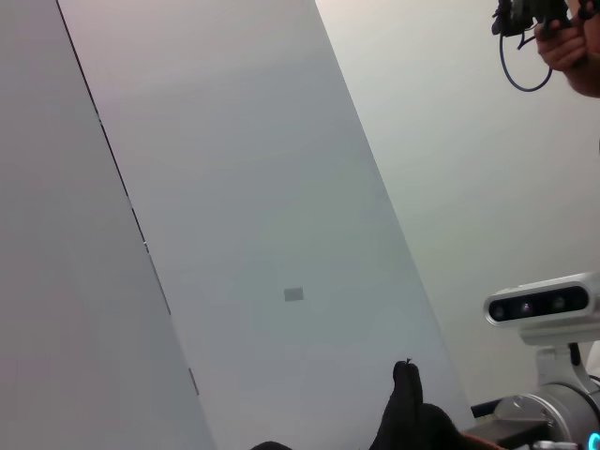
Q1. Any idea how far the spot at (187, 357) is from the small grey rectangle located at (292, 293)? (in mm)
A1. 198

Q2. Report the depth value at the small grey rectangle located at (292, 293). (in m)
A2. 0.923

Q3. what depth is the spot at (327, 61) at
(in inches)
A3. 37.6

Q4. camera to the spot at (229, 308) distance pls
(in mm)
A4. 924

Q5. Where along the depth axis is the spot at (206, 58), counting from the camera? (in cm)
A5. 95.8

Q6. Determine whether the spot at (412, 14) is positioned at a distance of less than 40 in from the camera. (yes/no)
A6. No.

